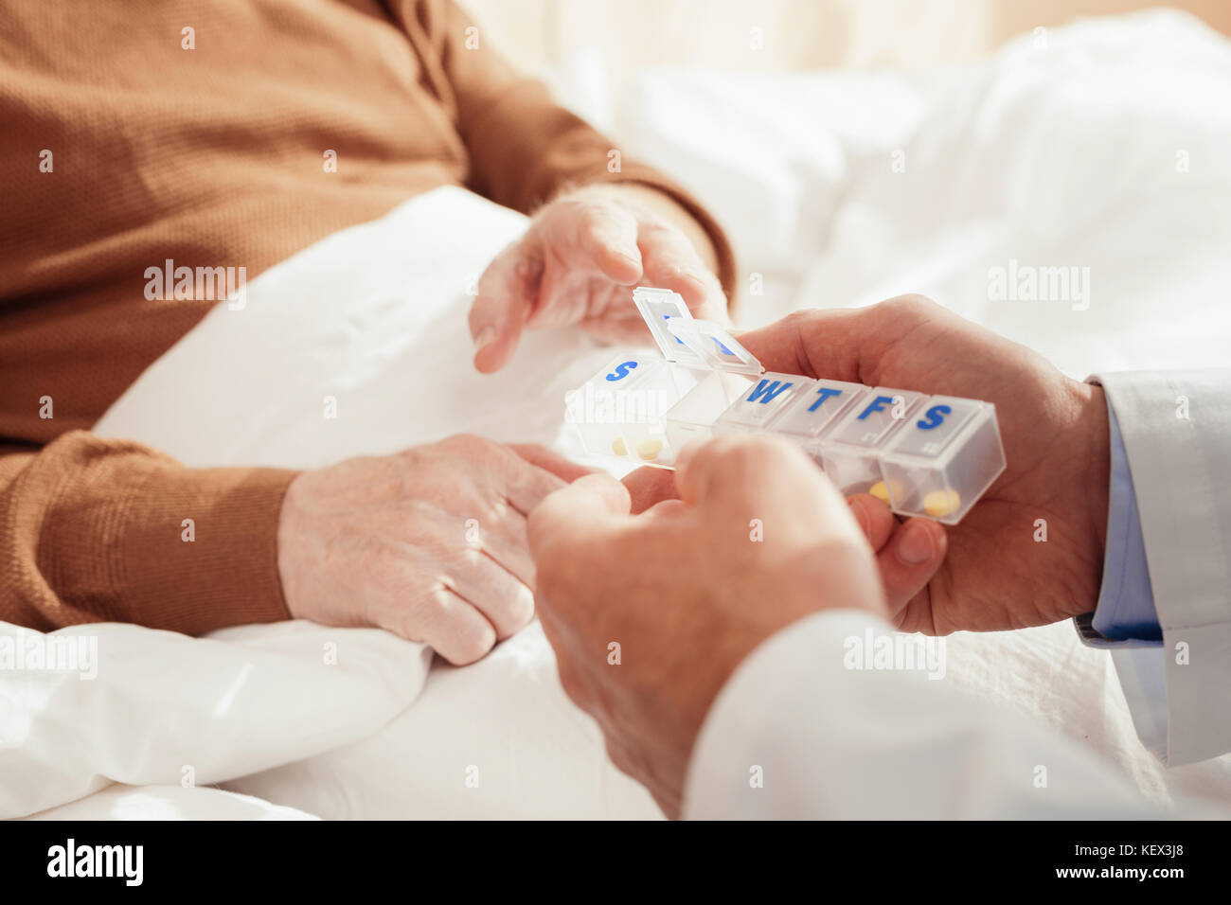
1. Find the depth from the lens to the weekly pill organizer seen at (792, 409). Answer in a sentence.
The weekly pill organizer seen at (792, 409) has a depth from the camera of 44.8 cm.
